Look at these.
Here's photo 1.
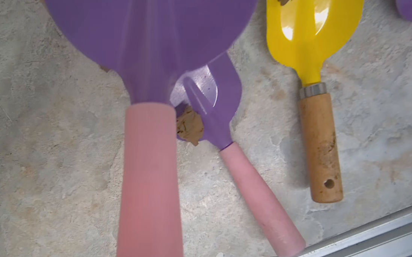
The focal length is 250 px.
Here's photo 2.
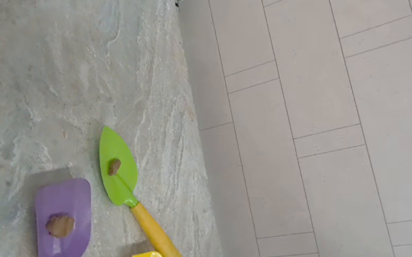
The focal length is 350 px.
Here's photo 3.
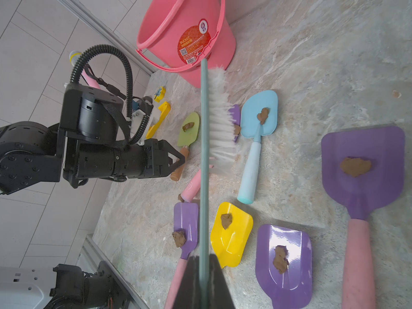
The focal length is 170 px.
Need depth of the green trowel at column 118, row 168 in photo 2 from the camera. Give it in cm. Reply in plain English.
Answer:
The depth of the green trowel at column 118, row 168 in photo 2 is 47.2 centimetres.
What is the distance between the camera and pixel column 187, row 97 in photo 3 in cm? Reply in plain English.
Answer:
From where the picture was taken, pixel column 187, row 97 in photo 3 is about 54.6 centimetres away.
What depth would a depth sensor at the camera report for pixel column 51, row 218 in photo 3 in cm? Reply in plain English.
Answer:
Pixel column 51, row 218 in photo 3 is at a depth of 59.2 centimetres.
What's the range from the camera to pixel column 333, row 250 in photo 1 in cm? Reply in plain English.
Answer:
In camera coordinates, pixel column 333, row 250 in photo 1 has a depth of 25.7 centimetres.
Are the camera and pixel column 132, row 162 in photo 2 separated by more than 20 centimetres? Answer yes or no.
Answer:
Yes.
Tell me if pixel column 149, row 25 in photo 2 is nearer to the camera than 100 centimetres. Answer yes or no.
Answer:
Yes.
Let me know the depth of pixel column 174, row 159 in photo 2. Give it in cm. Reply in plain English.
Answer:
The camera sees pixel column 174, row 159 in photo 2 at a depth of 60.8 centimetres.
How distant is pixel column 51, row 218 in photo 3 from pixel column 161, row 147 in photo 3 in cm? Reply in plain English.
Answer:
Measured point to point, pixel column 161, row 147 in photo 3 and pixel column 51, row 218 in photo 3 are 56.6 centimetres apart.
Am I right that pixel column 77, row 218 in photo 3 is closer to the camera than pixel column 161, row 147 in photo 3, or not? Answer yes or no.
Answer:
No.
